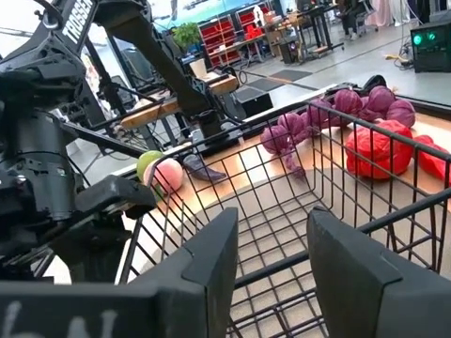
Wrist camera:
What is the projected distance from the fingertips to the basket @ (x=272, y=188) along the approach direction?
About 33.0 centimeters, forward only.
